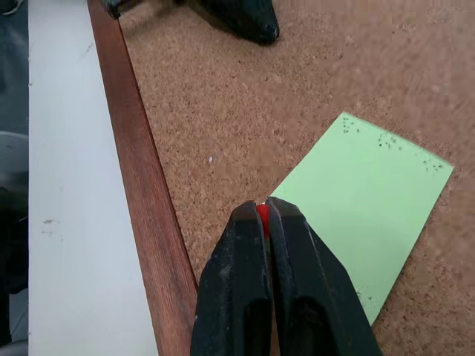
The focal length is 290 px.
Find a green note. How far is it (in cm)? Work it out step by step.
Position in the image: (367, 187)
Opposite edges: (286, 178), (413, 244)
Size in pixels = √((413 - 286)² + (244 - 178)²) = 143 px
Physical size ≈ 5.2 cm
Distance = focal length · physical size / size in pixels = 290 · 5.2 / 143 = 10.5 cm
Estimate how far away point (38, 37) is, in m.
0.220
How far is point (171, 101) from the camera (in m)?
0.152
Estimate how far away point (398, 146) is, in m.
0.123
